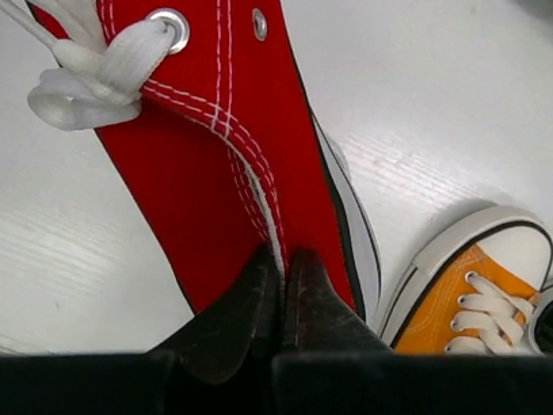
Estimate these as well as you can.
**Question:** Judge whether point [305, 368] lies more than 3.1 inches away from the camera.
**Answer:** no

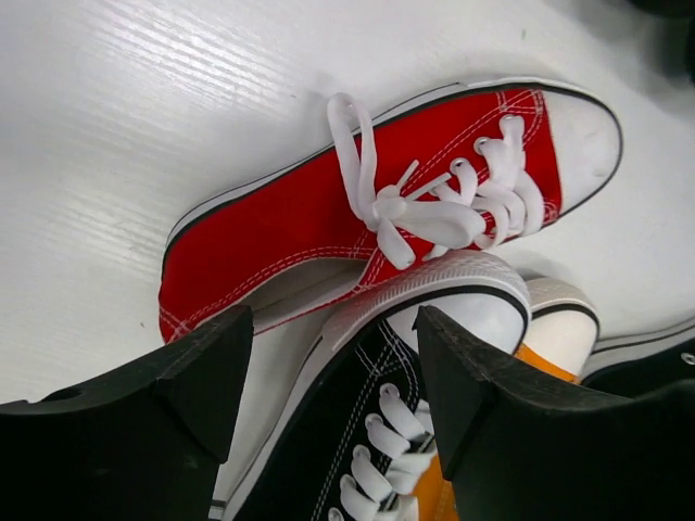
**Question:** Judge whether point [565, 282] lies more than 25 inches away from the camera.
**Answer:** no

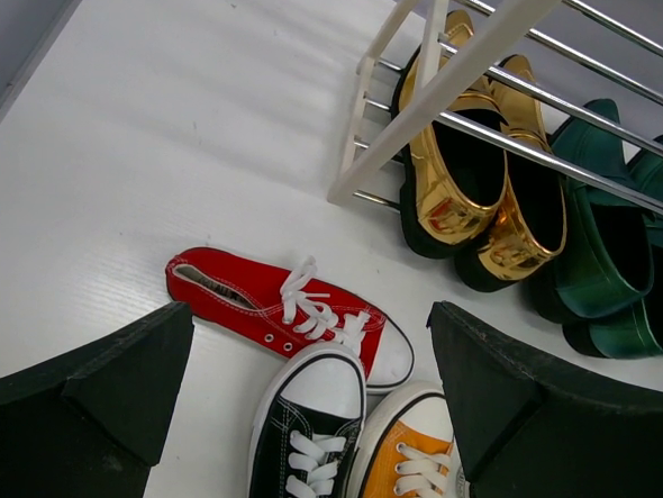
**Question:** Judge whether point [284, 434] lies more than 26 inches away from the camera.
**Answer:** no

